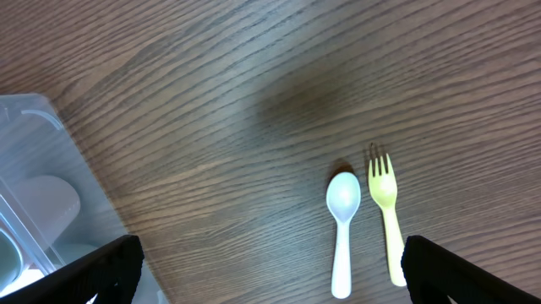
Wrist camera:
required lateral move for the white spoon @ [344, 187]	Right
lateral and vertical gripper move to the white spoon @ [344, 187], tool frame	Right 7.1 centimetres, down 6.7 centimetres
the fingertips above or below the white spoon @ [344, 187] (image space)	Below
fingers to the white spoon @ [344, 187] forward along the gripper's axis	14.9 centimetres
